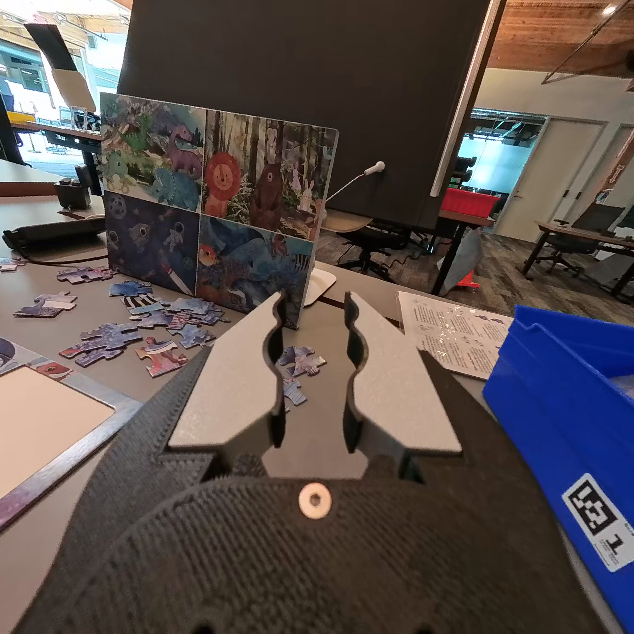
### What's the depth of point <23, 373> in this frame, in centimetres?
I'd estimate 21.9 centimetres.

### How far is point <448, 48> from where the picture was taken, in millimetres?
Somewhere near 279 millimetres.

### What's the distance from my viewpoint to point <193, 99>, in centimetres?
It's roughly 34.3 centimetres from the lens.

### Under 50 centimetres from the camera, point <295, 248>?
yep

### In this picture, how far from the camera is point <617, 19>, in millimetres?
That's 3669 millimetres.

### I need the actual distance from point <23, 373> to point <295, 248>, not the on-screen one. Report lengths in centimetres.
Best guess: 26.6 centimetres.

